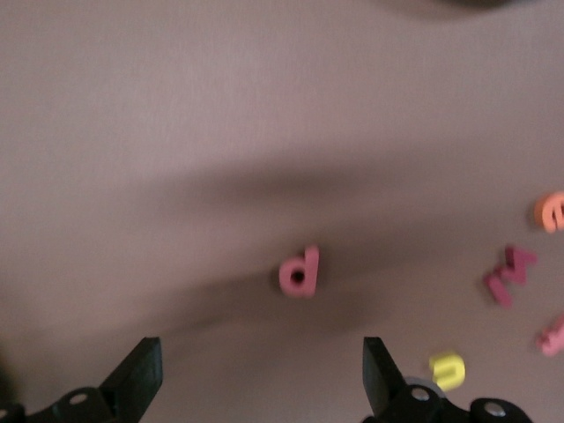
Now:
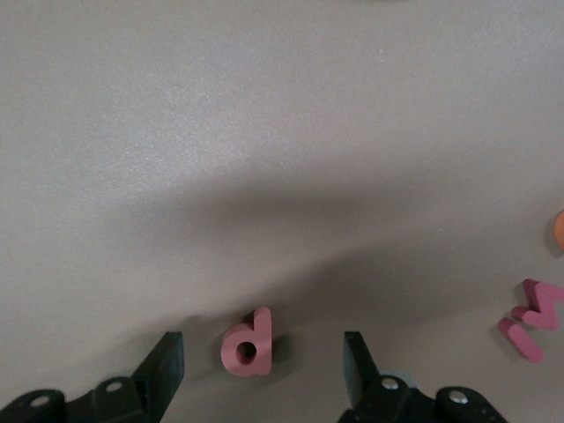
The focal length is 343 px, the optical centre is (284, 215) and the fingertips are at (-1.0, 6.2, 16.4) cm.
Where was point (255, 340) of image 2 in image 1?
[305, 269]
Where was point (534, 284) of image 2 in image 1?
[513, 248]
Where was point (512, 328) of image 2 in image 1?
[492, 281]
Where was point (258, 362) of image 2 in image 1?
[306, 287]
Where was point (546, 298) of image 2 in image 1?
[521, 260]
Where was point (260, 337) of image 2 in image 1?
[309, 267]
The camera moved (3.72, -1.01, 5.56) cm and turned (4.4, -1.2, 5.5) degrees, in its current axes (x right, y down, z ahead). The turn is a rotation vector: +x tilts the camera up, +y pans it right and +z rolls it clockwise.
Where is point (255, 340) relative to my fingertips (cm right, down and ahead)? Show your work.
Match in image 1: (305, 269)
Lens distortion: small
Without the rotation = (305, 269) rotated by (-4.4, 1.2, -5.5) degrees = (319, 294)
Parallax in x = 319 − 255 = 64 px
Pixels from centre = 319 − 284 = 35 px
Depth = (focal length × move right − pixels from centre × move ahead) ÷ parallax = (343 × 3.72 − 35 × 5.56) ÷ 64 = (1275.96 − 194.6) ÷ 64 = 1081.36 ÷ 64 = 16.9 cm
Right of the camera = (x − centre x) × depth ÷ focal length = (255 − 284) × 16.9 ÷ 343 = -1.4 cm
Down from the camera = (y − centre y) × depth ÷ focal length = (340 − 215) × 16.9 ÷ 343 = 6.2 cm
From the fingertips = (right, down, depth) − fingertips = (-1.4, 6.2, 16.9) − (-1.0, 6.2, 16.4) = (-0.4, 0.0, 0.5) cm
Between the fingers? yes
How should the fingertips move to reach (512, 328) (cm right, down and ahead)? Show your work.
Match in image 1: (492, 281)
Lens distortion: small
Without the rotation = (492, 281) rotated by (-4.4, 1.2, -5.5) degrees = (512, 288)
Parallax in y = 288 − 328 = -40 px
Pixels from centre = 288 − 215 = 73 px
Depth = (focal length × move down − pixels from centre × move ahead) ÷ parallax = (343 × (-1.01) − 73 × 5.56) ÷ (-40) = (-346.43 − 405.88) ÷ (-40) = -752.31 ÷ (-40) = 18.8 cm
Right of the camera ≈ 12.7 cm
Down from the camera ≈ 6.3 cm
From the fingertips = (right, down, depth) − fingertips = (12.7, 6.3, 18.8) − (-1.0, 6.2, 16.4) = (13.7, 0.1, 2.4) cm
Between the fingers? no
